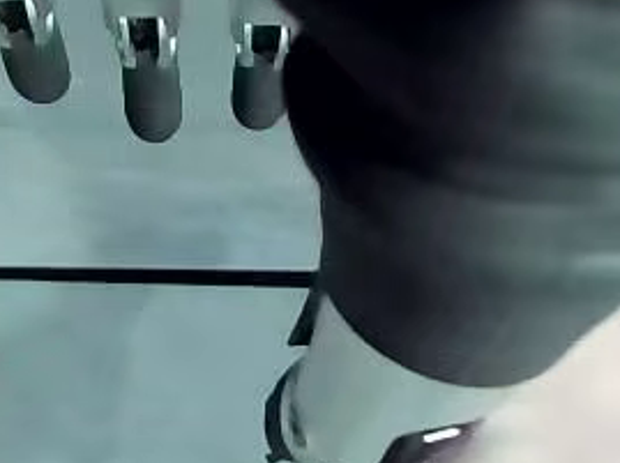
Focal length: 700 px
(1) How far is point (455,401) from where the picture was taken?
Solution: Roughly 3.5 inches.
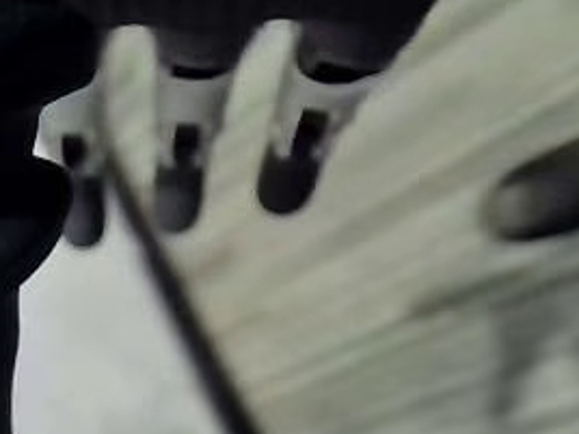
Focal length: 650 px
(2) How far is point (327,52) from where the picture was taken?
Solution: Roughly 4.6 inches.
